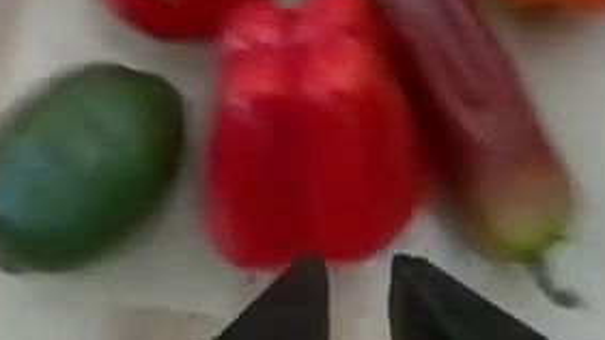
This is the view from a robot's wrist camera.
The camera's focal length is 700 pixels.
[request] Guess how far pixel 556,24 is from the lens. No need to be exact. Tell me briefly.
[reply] Close to 10 inches.
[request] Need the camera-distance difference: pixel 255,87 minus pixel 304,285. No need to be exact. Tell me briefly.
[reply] Around 3 inches, I think.
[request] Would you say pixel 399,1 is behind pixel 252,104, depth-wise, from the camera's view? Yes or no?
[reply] Yes.
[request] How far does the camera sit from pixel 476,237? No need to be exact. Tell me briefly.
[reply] Looks like 9 inches.
